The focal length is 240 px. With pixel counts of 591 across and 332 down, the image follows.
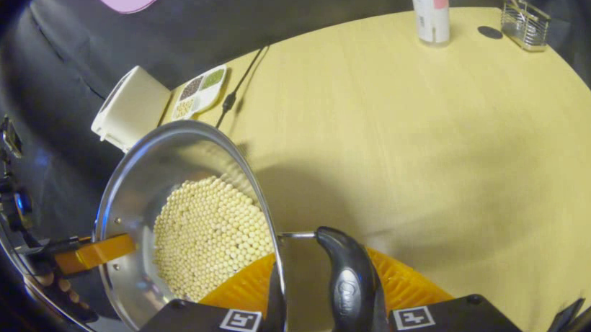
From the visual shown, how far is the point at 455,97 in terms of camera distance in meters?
0.256

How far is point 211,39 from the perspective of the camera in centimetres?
45.3

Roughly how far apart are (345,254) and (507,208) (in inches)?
8.59

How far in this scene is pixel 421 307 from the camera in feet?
0.204

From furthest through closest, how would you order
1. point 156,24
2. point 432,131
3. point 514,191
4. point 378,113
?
point 156,24 > point 378,113 > point 432,131 > point 514,191

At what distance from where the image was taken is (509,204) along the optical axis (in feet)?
0.569

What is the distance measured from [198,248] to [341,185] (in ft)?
0.607

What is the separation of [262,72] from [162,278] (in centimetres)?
45.9

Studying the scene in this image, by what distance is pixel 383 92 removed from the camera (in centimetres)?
31.0

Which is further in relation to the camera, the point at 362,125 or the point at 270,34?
the point at 270,34

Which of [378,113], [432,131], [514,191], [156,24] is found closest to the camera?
[514,191]

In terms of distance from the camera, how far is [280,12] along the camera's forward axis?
0.412 m

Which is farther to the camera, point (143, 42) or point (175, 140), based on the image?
point (143, 42)

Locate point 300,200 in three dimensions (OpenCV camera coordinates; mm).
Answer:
(6, 50, 293)

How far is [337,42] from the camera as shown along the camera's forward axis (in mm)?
411

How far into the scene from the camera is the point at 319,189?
0.288 meters

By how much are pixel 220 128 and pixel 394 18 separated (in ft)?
1.534

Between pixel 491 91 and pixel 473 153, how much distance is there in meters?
0.129

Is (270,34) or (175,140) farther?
(270,34)

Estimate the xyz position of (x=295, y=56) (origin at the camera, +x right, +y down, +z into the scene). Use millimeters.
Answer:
(-6, -262, 440)

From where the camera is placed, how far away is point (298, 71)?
410 mm

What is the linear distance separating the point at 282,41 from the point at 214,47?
171mm

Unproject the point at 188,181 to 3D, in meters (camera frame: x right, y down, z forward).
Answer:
(-0.121, 0.020, 0.242)
